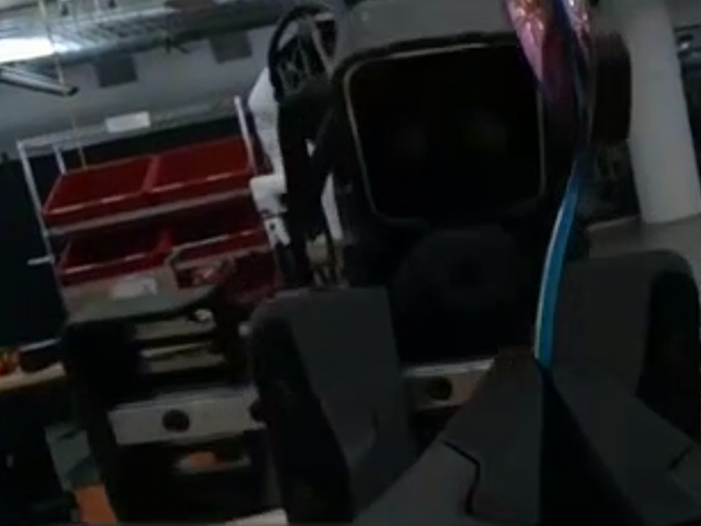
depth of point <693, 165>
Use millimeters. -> Roughly 4776mm from the viewpoint.
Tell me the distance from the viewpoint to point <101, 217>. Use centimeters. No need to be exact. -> Around 396cm.
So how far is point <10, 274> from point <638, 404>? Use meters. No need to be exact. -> ~4.57m
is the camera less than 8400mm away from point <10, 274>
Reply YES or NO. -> YES
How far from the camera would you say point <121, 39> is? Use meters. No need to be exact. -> Point <121, 39> sits about 4.89m away.
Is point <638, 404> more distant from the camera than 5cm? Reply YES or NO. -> YES
